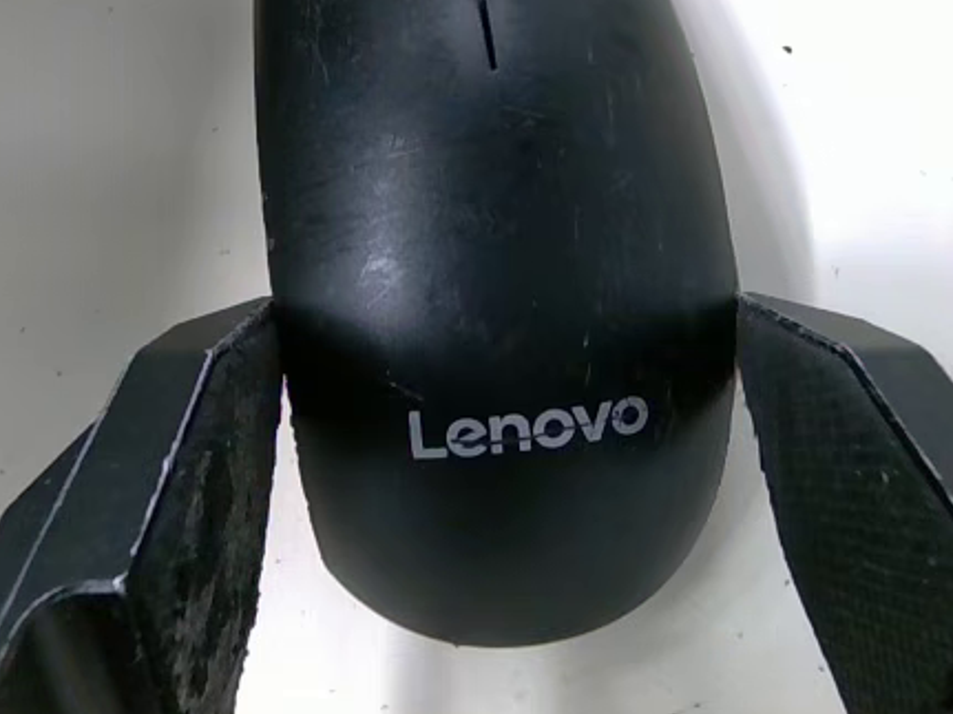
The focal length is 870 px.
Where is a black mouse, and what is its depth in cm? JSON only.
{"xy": [500, 253], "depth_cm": 8.9}
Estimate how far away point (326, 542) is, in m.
0.10
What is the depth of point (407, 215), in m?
0.09
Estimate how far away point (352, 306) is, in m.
0.09
